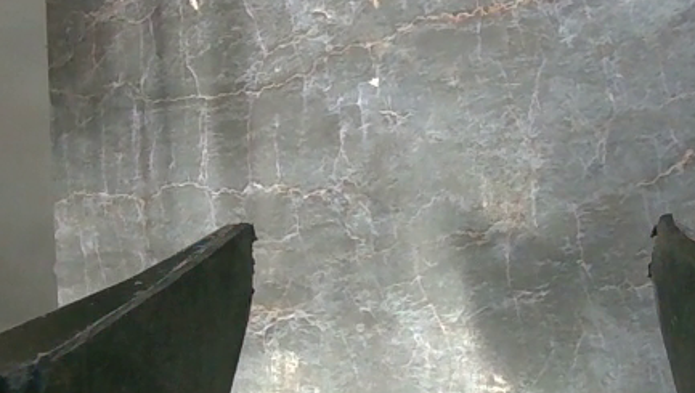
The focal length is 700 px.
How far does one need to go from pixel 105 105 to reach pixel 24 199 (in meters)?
0.079

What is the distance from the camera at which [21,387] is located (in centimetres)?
7.7

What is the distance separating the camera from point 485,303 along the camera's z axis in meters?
0.182

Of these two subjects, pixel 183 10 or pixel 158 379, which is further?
pixel 183 10

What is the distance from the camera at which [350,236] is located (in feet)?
0.678

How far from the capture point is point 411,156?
19.5 centimetres

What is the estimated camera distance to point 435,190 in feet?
0.627

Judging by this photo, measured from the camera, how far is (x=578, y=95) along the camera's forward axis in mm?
168

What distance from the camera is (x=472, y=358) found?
7.25 inches

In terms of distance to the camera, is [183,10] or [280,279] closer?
[280,279]

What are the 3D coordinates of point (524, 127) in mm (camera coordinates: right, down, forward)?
(46, -18, 176)

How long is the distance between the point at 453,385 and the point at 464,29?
97mm

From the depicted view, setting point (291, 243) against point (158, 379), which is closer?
point (158, 379)

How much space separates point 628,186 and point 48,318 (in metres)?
0.125

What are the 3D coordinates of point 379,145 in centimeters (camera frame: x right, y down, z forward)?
(1.0, -1.5, 20.2)

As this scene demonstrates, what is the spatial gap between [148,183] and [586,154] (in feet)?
0.508

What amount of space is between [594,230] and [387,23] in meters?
0.084

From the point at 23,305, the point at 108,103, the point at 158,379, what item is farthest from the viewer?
the point at 108,103

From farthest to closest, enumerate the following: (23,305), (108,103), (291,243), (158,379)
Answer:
(108,103), (291,243), (23,305), (158,379)

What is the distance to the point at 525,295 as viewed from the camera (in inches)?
6.92

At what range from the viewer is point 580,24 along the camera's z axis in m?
0.168

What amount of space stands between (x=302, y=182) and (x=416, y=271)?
0.047 m

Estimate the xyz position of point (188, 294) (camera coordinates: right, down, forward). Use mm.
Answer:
(-25, 16, 118)
